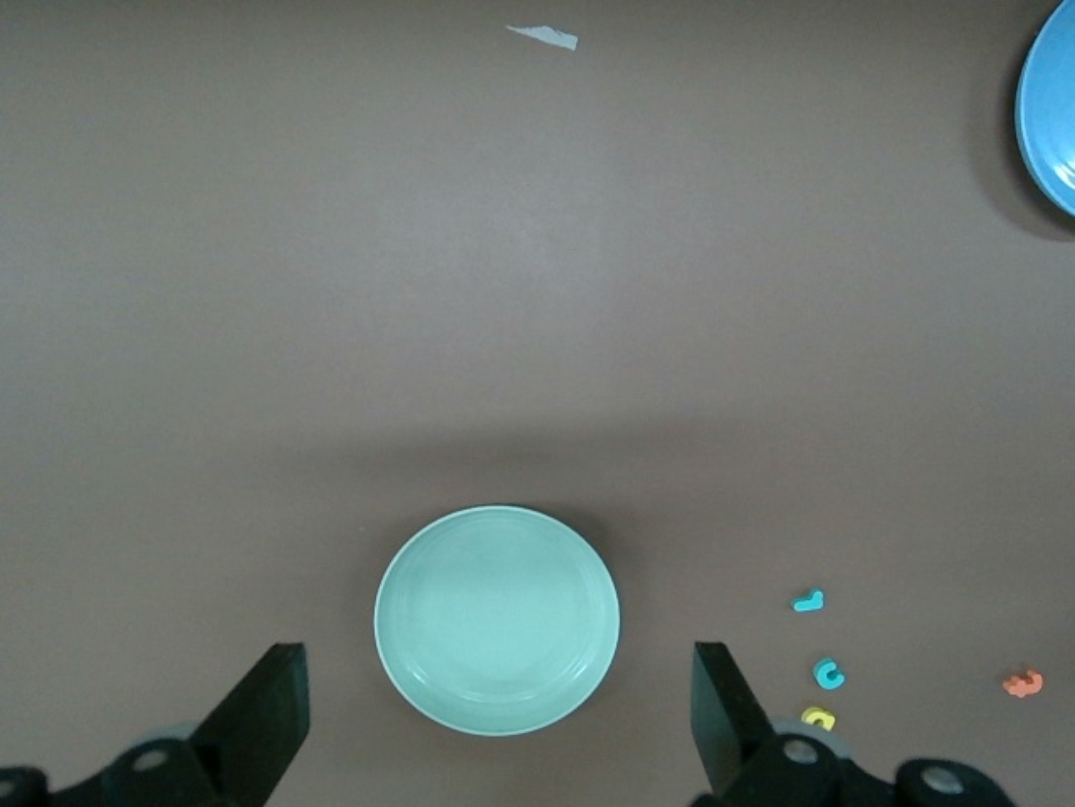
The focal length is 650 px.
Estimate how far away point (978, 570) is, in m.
0.558
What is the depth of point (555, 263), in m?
0.509
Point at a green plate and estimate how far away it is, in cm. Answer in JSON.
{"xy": [498, 609], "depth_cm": 54.6}
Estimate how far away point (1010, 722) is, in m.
0.581
